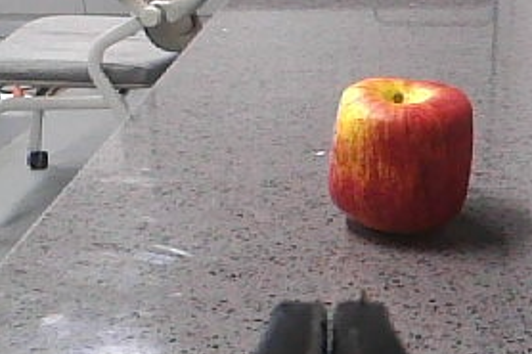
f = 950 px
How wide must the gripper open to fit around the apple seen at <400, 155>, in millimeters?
66
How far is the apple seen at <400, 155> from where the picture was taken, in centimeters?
42.1
